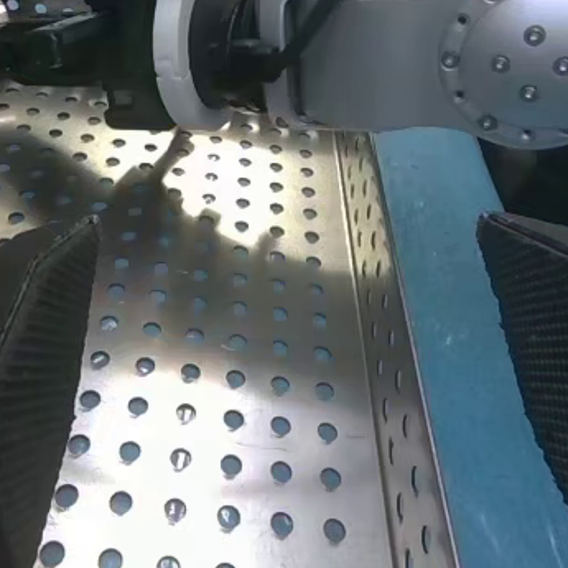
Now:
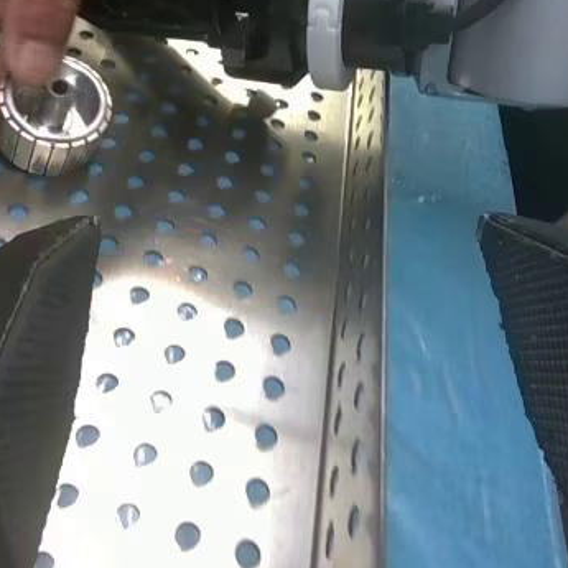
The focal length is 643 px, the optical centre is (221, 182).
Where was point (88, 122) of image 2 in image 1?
hidden
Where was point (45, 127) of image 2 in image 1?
hidden
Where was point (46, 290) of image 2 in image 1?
on the gripper
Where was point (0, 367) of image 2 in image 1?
on the gripper
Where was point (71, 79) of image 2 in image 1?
hidden
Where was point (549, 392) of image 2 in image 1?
on the gripper
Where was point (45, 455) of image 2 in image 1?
on the gripper
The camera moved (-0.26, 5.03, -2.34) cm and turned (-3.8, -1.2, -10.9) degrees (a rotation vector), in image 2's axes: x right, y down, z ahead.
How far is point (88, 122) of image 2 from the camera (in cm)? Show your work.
Match in image 1: hidden, so can't triangulate
Depth by eye ≈ 21.1 cm
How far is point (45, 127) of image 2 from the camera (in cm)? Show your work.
Match in image 1: hidden, so can't triangulate
Depth by eye ≈ 20.6 cm
